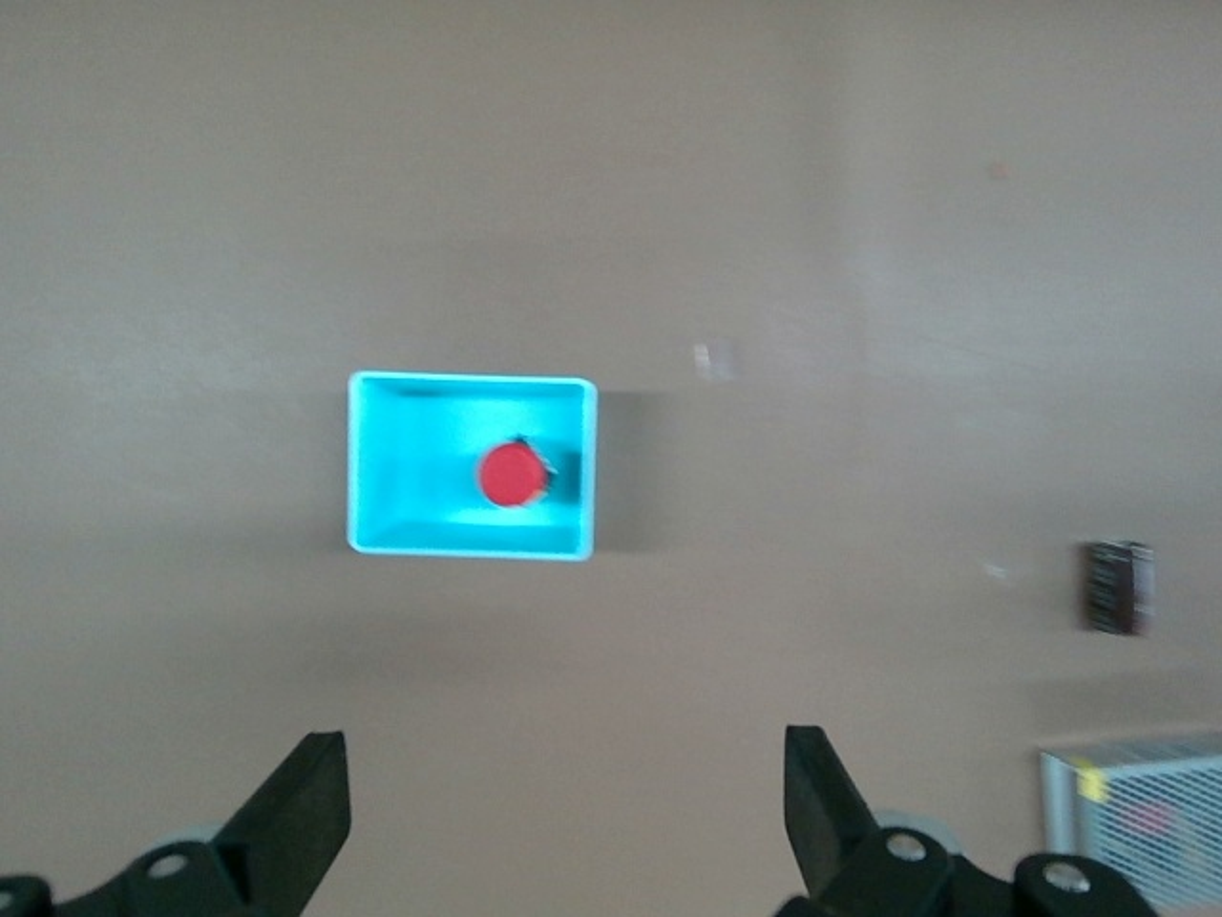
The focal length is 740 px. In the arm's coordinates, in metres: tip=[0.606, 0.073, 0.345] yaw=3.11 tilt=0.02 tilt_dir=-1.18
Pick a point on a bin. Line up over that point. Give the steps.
Bin: at (382, 518)
Going straight down, the gripper lands at: (607, 522)
Gap right in the image ≈ -0.144 m
Gap up in the image ≈ 0.009 m
Image right, in the arm's axes = (cos(yaw), sin(yaw)) = (cos(3.11), sin(3.11)) = (-1.000, 0.032)
Image up, in the arm's axes = (-sin(yaw), cos(yaw)) = (-0.032, -1.000)
Move = gap right × image right + gap up × image up = -0.144 × (-1.000, 0.032) + 0.009 × (-0.032, -1.000) = (0.144, -0.014) m
Goal = tip + move = (0.606, 0.073) + (0.144, -0.014) = (0.750, 0.059) m
Distance to move = √(0.144² + (-0.014)²) = 0.145 m
Lined up before moving (within 0.02 m)? 0.145 ≥ 0.02, so no
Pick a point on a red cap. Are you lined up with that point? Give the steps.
Red cap: at (510, 474)
Going straight down, the gripper lands at: (607, 522)
Gap right in the image ≈ -0.054 m
Gap up in the image ≈ 0.040 m
Image right, in the arm's axes = (cos(yaw), sin(yaw)) = (cos(3.11), sin(3.11)) = (-1.000, 0.032)
Image up, in the arm's axes = (-sin(yaw), cos(yaw)) = (-0.032, -1.000)
Move = gap right × image right + gap up × image up = -0.054 × (-1.000, 0.032) + 0.040 × (-0.032, -1.000) = (0.053, -0.042) m
Goal = tip + move = (0.606, 0.073) + (0.053, -0.042) = (0.659, 0.031) m
Distance to move = √(0.053² + (-0.042)²) = 0.068 m
Lined up (within 0.02 m)? 0.068 ≥ 0.02, so no
